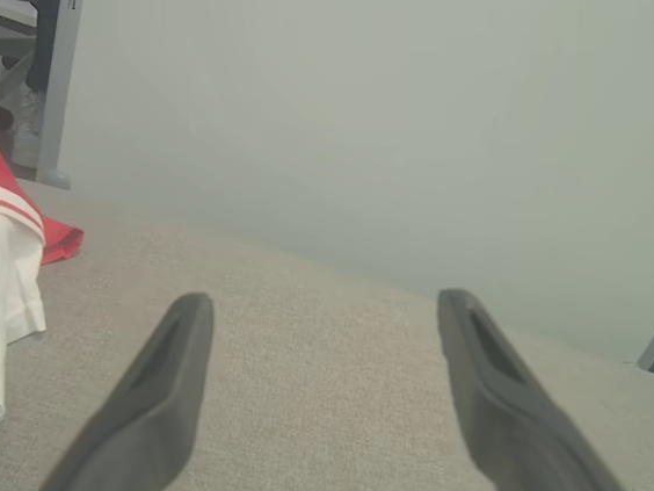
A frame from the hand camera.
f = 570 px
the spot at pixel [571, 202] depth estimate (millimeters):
835
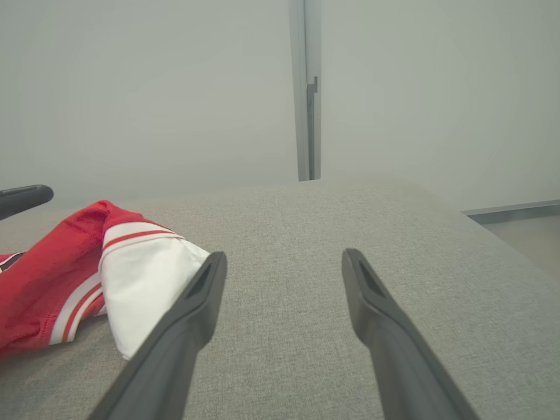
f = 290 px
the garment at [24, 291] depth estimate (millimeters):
191
